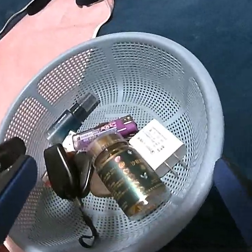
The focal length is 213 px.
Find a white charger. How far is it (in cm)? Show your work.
Position in the image: (157, 144)
Endpoints: (142, 128), (175, 164)
Apparent size = √((175 - 142)² + (164 - 128)²) = 49 px
Physical size ≈ 5.0 cm
Depth = focal length · physical size / apparent size = 213 · 5.0 / 49 = 21.7 cm
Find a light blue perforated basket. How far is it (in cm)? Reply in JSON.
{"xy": [216, 102], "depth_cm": 14.9}
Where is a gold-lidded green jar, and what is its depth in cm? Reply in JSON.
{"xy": [129, 178], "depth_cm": 17.1}
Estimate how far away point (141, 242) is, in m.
0.115
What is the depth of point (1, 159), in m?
0.126
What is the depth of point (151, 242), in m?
0.112
